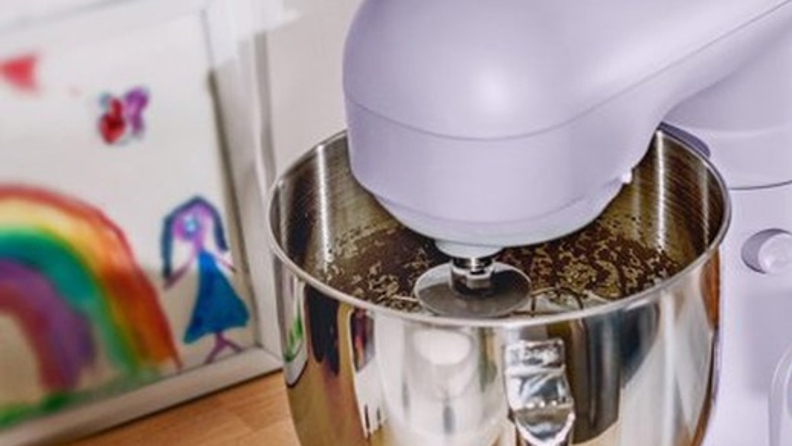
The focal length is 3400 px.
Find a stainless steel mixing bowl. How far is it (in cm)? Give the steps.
Position in the image: (502, 382)
Edge pixels: (287, 378), (713, 364)
Size in the image = sqrt((713 - 287)**2 + (378 - 364)**2) = 426 px
Physical size ~ 18.9 cm
Distance from the camera = focal length * physical size / size in the image = 3400 * 18.9 / 426 = 150.8 cm
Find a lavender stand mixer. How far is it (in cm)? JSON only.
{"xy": [586, 252], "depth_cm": 162.8}
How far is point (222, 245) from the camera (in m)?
1.826
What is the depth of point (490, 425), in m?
1.478
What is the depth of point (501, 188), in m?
1.420
